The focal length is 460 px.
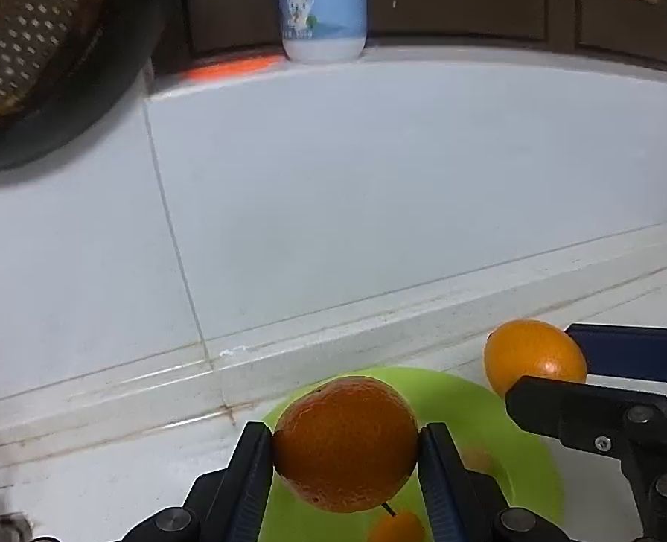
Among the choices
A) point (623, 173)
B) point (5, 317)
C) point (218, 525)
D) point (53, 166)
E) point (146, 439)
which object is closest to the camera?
point (218, 525)

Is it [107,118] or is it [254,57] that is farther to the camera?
[254,57]

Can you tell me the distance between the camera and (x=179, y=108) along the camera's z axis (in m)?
0.253

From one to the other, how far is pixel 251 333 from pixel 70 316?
0.139m

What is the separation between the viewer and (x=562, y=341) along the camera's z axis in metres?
0.131

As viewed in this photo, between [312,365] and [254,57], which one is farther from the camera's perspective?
[312,365]

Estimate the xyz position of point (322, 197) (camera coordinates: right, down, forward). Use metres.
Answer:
(-0.008, -0.051, 0.314)

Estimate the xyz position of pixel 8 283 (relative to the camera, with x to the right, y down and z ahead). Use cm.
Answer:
(-22.3, 0.2, 25.7)

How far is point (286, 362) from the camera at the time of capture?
354mm

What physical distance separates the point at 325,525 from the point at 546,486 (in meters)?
0.145

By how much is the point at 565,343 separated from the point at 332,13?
0.792ft

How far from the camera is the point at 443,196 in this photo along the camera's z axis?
13.63 inches

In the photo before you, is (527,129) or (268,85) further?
(527,129)

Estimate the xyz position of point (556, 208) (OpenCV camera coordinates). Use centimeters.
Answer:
(20.9, -6.3, 39.4)

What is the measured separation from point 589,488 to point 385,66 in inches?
12.62

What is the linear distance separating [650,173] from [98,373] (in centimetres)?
58.2

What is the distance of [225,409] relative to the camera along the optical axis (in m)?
0.351

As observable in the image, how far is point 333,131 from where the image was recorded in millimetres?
293

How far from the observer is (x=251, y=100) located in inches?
10.48

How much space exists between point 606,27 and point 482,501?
519mm

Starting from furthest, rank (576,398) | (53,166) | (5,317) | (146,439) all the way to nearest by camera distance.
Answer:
(146,439), (5,317), (53,166), (576,398)

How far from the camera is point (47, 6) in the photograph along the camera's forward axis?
0.534 feet

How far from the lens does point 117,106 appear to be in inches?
9.37
